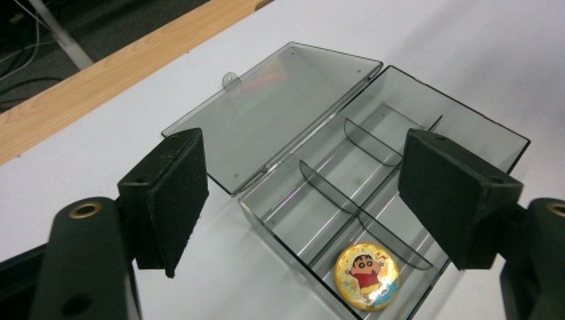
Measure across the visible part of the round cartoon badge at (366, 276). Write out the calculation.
Actual size ≈ 4.3 cm
Endpoints: (335, 276), (399, 276)
Apparent size = 399 - 335 = 64 px
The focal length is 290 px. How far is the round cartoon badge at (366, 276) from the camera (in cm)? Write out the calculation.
Distance = focal length * actual size / apparent size = 290 * 4.3 / 64 = 19.5 cm
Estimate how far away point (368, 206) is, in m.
0.233
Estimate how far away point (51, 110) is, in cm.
33.3
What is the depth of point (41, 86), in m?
1.322
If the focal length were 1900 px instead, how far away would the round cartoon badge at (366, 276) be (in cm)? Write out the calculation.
Distance = focal length * actual size / apparent size = 1900 * 4.3 / 64 = 127.7 cm
